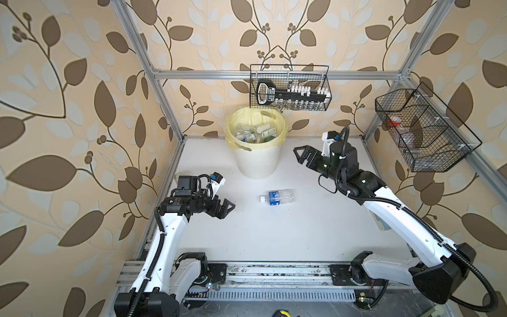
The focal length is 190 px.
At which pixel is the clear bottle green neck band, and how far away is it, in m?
(271, 133), 0.957 m
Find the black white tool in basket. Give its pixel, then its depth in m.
(267, 93), 0.848 m
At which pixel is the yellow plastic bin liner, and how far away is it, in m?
(255, 116), 0.994 m
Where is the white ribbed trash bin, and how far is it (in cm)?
(258, 163), 91.9 cm
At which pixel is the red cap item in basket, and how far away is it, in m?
(395, 121), 0.817 m
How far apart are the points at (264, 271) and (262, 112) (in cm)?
70.6
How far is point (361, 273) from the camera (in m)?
0.645
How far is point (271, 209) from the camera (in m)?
0.920
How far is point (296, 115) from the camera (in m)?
1.134
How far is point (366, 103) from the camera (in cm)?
104.6
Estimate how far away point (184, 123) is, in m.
1.195
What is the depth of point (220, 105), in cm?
107.7
